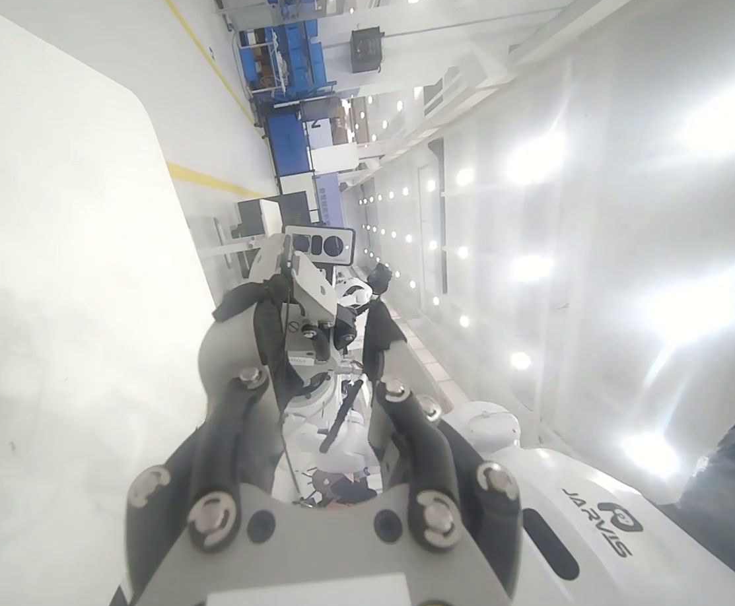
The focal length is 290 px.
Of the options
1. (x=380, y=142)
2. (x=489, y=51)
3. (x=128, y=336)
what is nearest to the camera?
(x=128, y=336)

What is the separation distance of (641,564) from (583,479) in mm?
91

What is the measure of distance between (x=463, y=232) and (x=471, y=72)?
2.336 meters

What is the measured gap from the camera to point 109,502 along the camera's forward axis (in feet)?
0.974

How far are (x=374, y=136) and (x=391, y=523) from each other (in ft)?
25.273

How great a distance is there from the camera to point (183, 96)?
2.370 m

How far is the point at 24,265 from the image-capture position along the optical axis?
257mm

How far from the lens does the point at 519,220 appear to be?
4791mm

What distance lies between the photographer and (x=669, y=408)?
3.474 metres

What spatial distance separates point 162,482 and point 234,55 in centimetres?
591.9

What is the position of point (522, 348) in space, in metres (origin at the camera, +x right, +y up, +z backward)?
(2.373, -0.748, -4.936)

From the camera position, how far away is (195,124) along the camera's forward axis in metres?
2.490

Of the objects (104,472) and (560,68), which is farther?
(560,68)

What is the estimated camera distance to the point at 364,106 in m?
6.433

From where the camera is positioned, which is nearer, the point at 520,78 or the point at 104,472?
the point at 104,472

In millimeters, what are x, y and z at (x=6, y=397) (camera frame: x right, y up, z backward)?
(-317, -84, -217)

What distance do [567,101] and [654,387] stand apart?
3485 mm

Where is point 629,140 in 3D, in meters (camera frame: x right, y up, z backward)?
(2.715, 1.689, -3.580)

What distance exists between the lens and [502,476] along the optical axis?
74mm

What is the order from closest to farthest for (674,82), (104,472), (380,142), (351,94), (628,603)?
1. (628,603)
2. (104,472)
3. (674,82)
4. (351,94)
5. (380,142)

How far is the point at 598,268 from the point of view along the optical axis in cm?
391.7

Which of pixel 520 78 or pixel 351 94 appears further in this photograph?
pixel 351 94

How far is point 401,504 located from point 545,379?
212.01 inches
